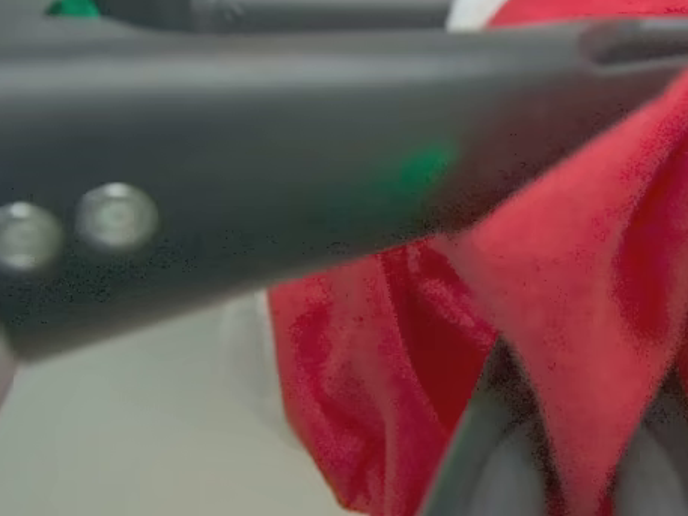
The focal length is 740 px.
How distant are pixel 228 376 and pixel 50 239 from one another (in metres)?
1.045

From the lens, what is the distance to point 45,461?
97.0 centimetres

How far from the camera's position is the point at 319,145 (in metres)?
0.067

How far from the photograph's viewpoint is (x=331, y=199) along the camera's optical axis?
6.8cm

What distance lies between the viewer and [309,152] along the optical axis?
0.219ft

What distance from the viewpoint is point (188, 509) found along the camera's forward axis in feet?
2.880

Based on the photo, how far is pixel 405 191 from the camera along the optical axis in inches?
2.72

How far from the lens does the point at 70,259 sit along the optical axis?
62mm

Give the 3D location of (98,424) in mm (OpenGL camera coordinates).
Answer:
(-284, -202, -1025)

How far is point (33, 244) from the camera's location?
0.061 m

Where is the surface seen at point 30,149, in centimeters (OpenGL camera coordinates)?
(-2.1, 0.8, -6.1)

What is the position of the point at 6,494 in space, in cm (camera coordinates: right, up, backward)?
(-34.6, -25.2, -92.7)

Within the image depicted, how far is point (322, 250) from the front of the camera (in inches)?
2.78
